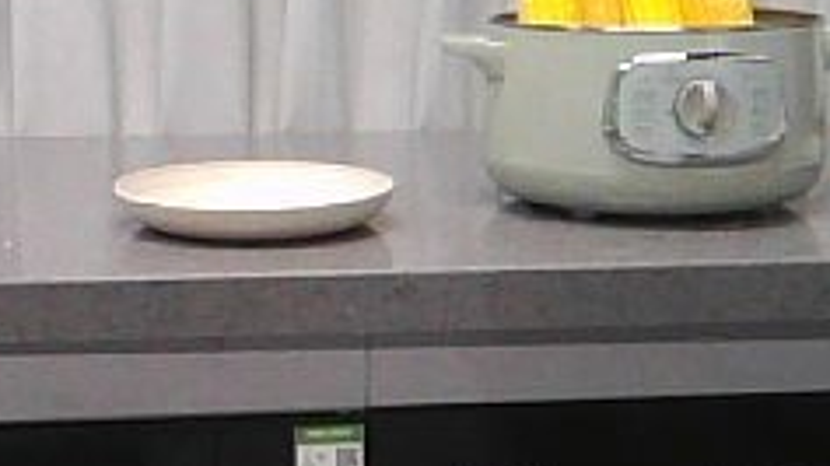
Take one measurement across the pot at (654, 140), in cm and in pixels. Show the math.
True size ≈ 12.1 cm
Opposite edges: (653, 31), (655, 213)
Size in the image = √((655 − 653)² + (213 − 31)²) = 182 px
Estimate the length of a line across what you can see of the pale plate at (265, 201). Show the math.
True size ≈ 17.4 cm
Opposite edges: (120, 201), (383, 201)
Size in the image = 383 − 120 = 263 px
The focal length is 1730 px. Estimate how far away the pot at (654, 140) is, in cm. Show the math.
Distance = focal length × true size ÷ size in the image = 1730 × 12.1 ÷ 182 = 115.0 cm
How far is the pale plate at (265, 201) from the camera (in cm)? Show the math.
Distance = focal length × true size ÷ size in the image = 1730 × 17.4 ÷ 263 = 114.5 cm
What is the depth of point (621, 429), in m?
1.091
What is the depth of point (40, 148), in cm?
156.3
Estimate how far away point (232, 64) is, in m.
1.656
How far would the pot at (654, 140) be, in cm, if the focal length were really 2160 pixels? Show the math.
Distance = focal length × true size ÷ size in the image = 2160 × 12.1 ÷ 182 = 143.6 cm
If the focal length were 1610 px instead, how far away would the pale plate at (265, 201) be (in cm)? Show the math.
Distance = focal length × true size ÷ size in the image = 1610 × 17.4 ÷ 263 = 106.5 cm
